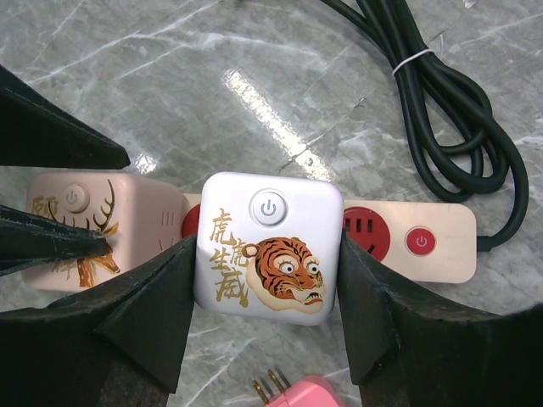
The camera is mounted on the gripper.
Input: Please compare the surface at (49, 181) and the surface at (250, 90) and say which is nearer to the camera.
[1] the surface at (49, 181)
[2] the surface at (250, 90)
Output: 1
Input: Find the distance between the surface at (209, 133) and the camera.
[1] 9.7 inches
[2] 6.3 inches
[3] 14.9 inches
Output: 1
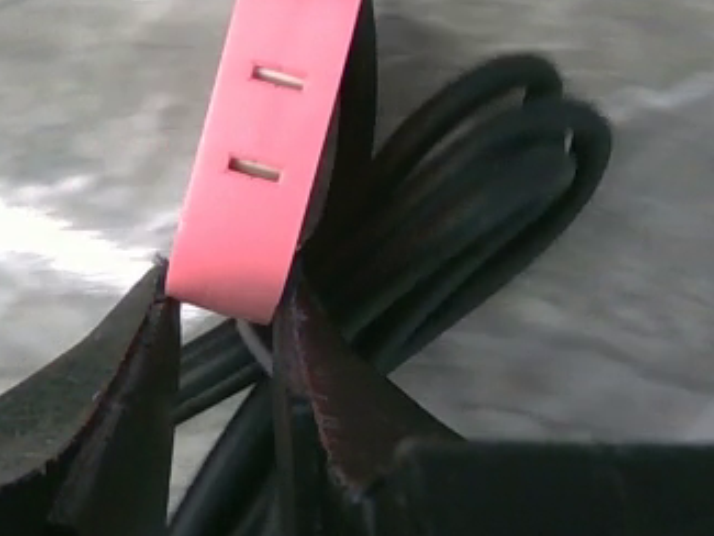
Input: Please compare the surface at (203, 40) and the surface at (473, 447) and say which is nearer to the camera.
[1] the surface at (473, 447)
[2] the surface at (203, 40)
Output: 1
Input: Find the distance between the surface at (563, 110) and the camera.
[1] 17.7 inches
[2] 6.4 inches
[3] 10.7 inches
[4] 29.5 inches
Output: 2
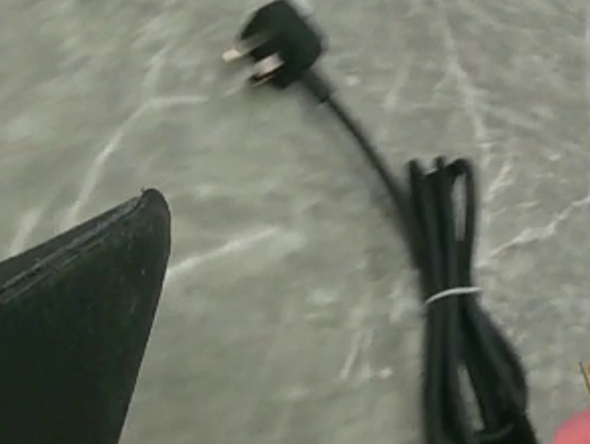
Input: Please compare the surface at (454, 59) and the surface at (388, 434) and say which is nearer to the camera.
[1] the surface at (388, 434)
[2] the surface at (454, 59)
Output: 1
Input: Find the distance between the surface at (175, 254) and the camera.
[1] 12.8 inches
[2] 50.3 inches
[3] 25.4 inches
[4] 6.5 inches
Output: 1
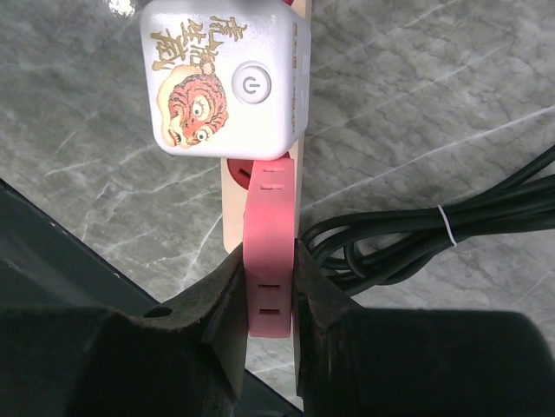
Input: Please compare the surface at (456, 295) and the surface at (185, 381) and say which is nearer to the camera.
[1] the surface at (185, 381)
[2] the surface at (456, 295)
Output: 1
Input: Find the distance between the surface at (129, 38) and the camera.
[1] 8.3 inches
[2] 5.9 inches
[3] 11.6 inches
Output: 1
